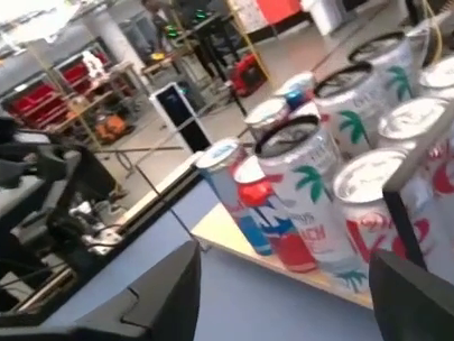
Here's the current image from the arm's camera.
Should the camera swing left or right to carry the free can near column 360, row 180 away from the centre of the view?

left

If the free can near column 360, row 180 is the target, is a leftward correction in the camera view the wrong move?

yes

